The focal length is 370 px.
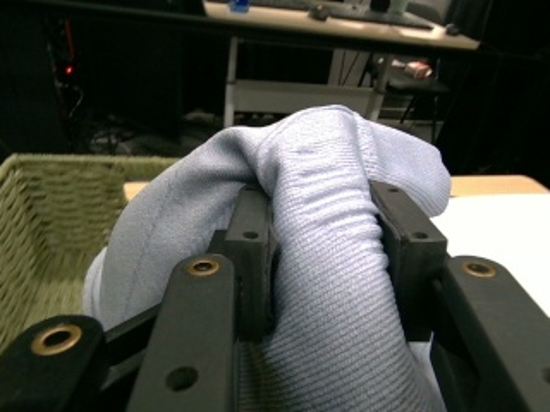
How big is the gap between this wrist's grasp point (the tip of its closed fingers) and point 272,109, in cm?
181.3

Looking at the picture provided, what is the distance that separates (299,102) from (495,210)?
140.4 centimetres

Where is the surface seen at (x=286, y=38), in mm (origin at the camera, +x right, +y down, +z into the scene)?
(38, -552, 1225)

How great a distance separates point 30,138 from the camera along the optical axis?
1.466 metres

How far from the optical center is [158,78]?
5.512 feet

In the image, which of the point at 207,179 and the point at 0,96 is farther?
the point at 0,96

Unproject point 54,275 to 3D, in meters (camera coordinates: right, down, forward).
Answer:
(-0.213, 0.067, 0.368)

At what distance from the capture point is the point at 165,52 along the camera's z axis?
1.591 meters

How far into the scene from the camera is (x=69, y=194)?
0.360 m

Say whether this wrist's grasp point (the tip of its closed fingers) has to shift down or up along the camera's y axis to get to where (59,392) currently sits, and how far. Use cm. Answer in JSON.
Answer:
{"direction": "down", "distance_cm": 1.7}

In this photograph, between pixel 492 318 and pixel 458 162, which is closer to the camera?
pixel 492 318

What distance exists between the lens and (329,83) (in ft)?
7.513

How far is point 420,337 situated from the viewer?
0.083 metres

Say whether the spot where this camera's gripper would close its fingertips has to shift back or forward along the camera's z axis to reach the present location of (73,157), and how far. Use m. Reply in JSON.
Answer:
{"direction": "forward", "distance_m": 0.237}

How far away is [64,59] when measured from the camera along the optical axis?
1.700m

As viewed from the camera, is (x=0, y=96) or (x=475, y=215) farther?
(x=0, y=96)

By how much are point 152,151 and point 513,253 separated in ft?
5.742

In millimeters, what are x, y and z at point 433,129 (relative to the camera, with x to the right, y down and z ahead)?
(1014, -487, 2325)

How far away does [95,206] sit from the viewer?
373mm

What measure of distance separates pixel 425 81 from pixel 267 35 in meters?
1.286

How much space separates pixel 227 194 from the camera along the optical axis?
0.110 metres

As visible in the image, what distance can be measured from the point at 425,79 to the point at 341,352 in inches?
93.92

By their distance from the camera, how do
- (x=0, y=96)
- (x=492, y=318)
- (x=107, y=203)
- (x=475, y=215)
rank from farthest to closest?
(x=0, y=96) → (x=475, y=215) → (x=107, y=203) → (x=492, y=318)

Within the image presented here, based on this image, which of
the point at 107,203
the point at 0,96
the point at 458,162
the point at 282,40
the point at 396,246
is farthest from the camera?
the point at 458,162

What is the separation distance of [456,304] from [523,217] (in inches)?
24.76

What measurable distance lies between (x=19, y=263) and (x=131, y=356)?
0.323 meters

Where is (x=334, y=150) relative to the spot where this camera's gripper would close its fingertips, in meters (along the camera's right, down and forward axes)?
(0.000, -0.022, -0.017)
